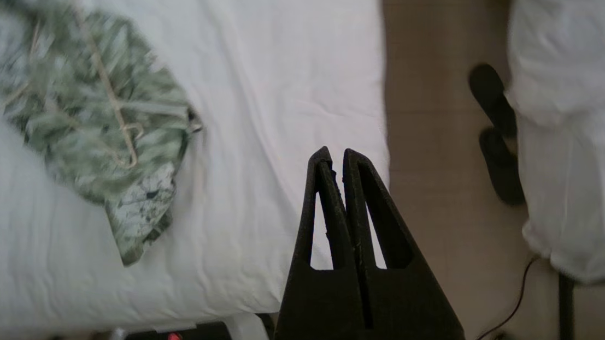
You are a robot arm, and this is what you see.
I want to know how far the shirt at (x=88, y=112) is from the surface at (x=325, y=133). Roughly 39 centimeters
The shirt at (x=88, y=112) — depth? Roughly 58 centimeters
How far is the surface at (x=325, y=133) from me, looking through this camera? Roughly 61 centimeters
Between the surface at (x=185, y=138) and the surface at (x=246, y=193), what's the distance? Roughly 13 centimeters
